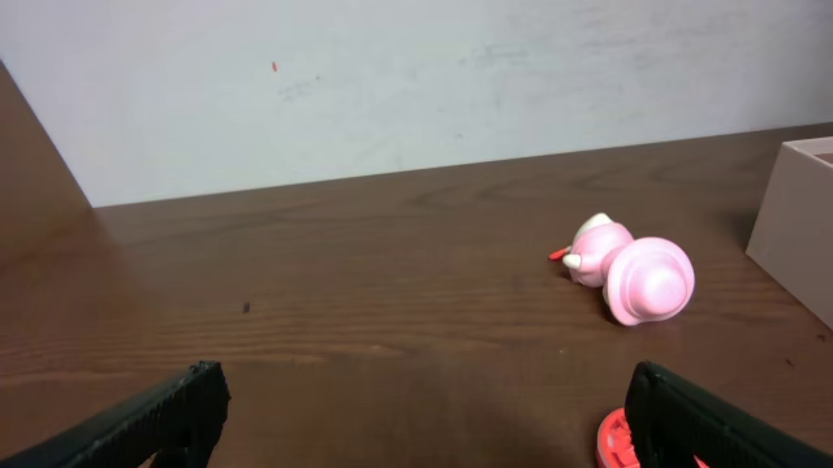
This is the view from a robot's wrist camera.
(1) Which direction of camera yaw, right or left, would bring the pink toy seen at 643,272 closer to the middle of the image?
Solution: right
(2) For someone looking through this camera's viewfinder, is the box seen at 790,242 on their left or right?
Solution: right
